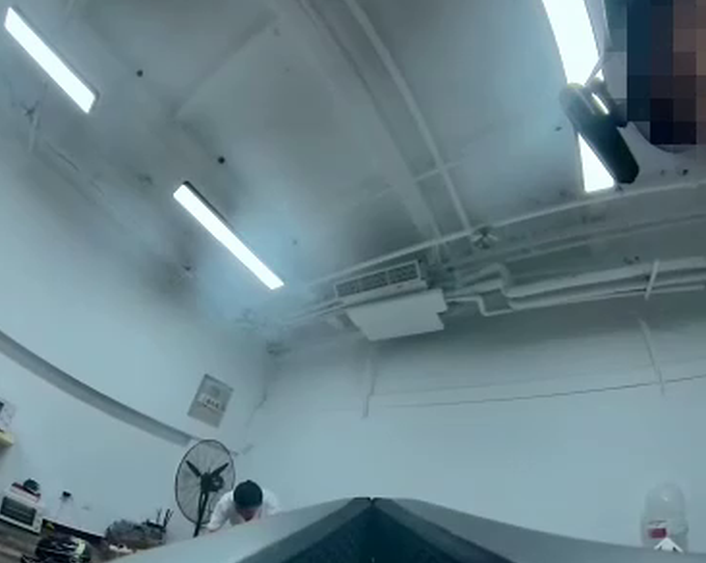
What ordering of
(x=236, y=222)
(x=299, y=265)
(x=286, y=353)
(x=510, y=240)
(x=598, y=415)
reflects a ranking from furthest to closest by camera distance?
(x=286, y=353)
(x=299, y=265)
(x=236, y=222)
(x=510, y=240)
(x=598, y=415)

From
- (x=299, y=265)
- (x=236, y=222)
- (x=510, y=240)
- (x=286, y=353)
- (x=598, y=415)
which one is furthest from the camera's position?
(x=286, y=353)

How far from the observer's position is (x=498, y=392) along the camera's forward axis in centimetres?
216.9

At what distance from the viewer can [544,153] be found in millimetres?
2045

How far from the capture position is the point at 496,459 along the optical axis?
1.775 m

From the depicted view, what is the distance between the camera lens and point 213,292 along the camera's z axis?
144.95 inches

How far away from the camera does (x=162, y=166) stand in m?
2.645

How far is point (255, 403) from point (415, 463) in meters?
2.575

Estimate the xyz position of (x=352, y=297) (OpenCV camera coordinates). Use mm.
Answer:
(-11, 154, 2805)

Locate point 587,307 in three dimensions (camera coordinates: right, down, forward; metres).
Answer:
(2.167, 0.138, 2.235)

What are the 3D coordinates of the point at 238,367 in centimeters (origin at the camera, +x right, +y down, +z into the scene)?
(-159.8, 112.4, 375.9)

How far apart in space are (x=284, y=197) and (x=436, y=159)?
1431 millimetres

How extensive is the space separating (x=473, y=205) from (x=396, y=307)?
3.841ft

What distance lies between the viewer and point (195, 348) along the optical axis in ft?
11.044

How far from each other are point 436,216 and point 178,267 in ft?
10.005

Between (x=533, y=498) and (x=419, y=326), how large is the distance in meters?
1.818

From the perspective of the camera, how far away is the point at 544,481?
147.1 cm

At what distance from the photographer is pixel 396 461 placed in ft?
7.241

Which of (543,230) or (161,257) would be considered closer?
(543,230)

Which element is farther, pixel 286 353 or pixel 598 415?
pixel 286 353

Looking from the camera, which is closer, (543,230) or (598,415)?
(598,415)

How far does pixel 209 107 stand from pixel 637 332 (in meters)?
4.051

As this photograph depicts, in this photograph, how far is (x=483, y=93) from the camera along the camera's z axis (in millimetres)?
1906
